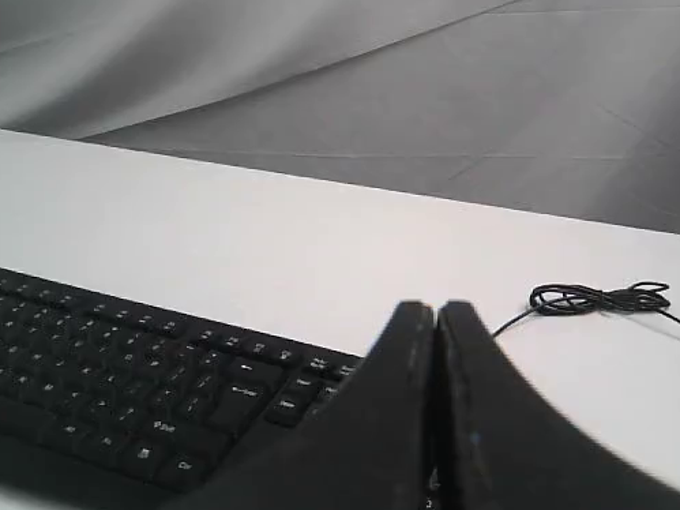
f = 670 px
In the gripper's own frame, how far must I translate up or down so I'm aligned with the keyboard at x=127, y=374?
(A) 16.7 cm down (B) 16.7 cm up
(A) 16.7 cm down

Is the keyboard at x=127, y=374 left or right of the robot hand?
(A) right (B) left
(B) left

